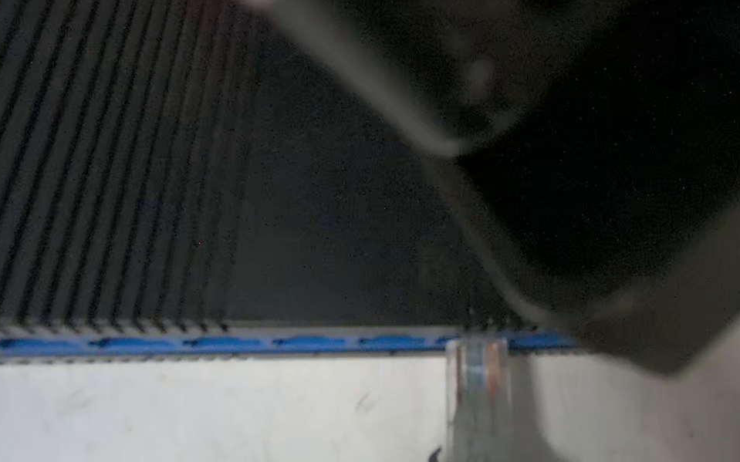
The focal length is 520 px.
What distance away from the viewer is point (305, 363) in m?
0.11

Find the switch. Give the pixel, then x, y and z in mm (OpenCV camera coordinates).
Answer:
(126, 163), at (-39, -11, 98)

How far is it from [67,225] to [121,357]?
0.088 feet

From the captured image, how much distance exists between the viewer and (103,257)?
90 millimetres

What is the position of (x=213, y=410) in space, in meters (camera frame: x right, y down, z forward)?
(-0.028, 0.031, 0.109)

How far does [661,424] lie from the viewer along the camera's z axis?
0.10 m

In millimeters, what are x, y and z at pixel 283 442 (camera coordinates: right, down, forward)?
(-15, 37, 106)

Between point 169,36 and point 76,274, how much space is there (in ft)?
0.15

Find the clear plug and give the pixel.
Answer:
(476, 395)

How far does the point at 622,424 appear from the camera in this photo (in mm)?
105

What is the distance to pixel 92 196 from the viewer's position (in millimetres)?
94

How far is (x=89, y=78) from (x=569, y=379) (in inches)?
4.25

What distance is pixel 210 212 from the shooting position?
0.09m

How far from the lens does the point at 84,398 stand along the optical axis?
0.11 metres

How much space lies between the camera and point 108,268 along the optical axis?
8.9 centimetres

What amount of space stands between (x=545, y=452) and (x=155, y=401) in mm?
76
